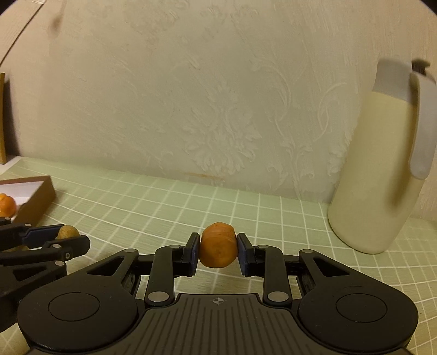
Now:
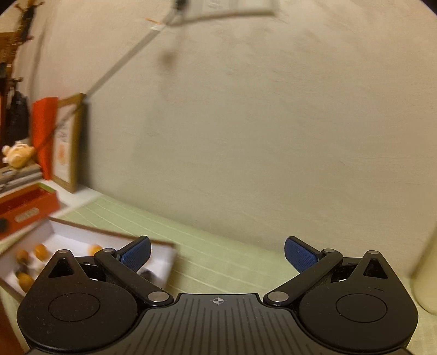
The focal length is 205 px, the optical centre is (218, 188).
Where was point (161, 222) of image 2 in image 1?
[58, 166]
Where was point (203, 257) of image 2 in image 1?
[78, 187]
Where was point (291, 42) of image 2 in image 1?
out of view
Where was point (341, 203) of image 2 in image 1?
[205, 111]
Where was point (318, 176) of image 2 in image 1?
[174, 87]
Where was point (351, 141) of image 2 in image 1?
[205, 43]
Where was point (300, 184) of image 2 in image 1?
[157, 99]
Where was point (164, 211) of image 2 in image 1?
[64, 157]
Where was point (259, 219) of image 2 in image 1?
[130, 144]
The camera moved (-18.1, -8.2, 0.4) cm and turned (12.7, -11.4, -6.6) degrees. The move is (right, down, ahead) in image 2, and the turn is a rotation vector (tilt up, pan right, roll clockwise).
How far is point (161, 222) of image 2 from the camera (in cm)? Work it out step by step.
Match in image 1: (58, 166)
Lens distortion: too large to triangulate
Estimated depth ~ 47.8 cm
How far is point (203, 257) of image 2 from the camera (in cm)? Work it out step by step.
Match in image 1: (78, 187)
Lens distortion: too large to triangulate
Estimated depth ~ 37.8 cm
